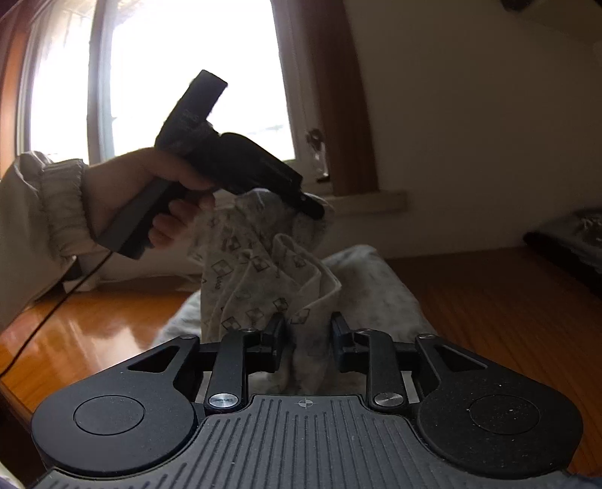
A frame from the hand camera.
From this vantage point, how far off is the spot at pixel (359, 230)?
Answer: 46.1 cm
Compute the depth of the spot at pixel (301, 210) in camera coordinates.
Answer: 27.3 cm
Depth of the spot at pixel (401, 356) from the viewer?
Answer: 8.3 cm
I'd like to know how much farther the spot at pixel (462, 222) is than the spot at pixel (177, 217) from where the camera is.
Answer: 20.9 cm
